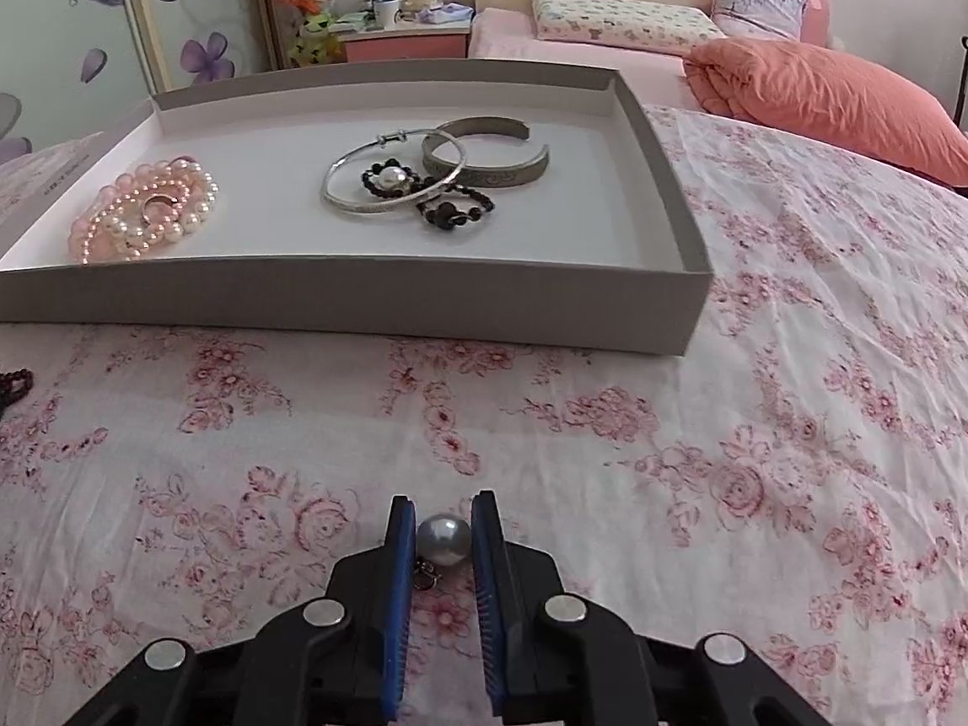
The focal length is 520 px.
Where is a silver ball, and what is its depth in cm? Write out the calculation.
Pixel: (442, 539)
Opposite edges: (443, 513), (443, 567)
Apparent size = 567 - 513 = 54 px
Actual size ≈ 1.3 cm
Depth = focal length · actual size / apparent size = 520 · 1.3 / 54 = 12.5 cm
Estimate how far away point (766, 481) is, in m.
0.129
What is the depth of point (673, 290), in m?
0.138
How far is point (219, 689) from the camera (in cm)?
6.2
